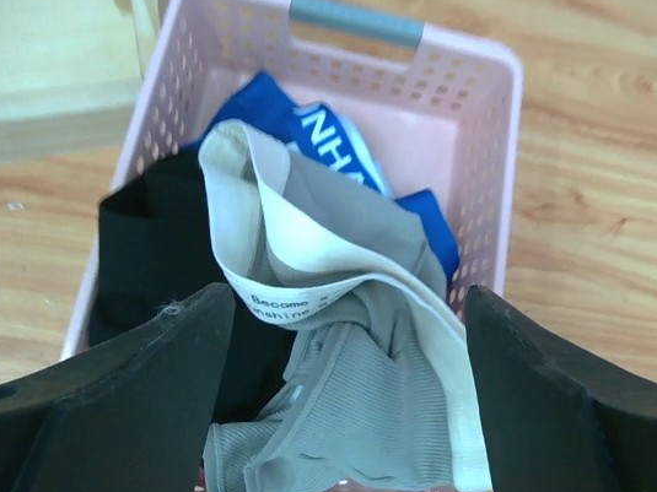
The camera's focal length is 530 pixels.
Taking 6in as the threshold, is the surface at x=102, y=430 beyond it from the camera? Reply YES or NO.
NO
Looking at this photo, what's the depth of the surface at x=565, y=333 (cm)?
36.5cm
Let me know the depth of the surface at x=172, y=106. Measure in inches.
12.6in
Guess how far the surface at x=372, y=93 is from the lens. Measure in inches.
14.6in
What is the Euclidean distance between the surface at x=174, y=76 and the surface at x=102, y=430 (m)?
0.272m
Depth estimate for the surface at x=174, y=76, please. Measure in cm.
31.4cm
